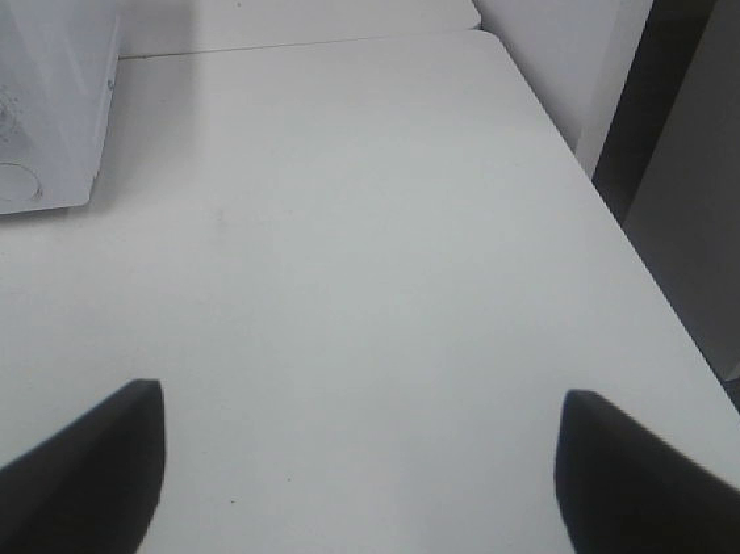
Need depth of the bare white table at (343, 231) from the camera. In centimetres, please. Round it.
51 cm

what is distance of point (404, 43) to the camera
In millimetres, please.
691 mm

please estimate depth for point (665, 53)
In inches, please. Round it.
81 in

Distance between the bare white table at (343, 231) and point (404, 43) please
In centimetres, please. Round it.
29 cm

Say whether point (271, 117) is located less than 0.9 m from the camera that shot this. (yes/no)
Yes

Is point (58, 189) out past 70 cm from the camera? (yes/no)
No

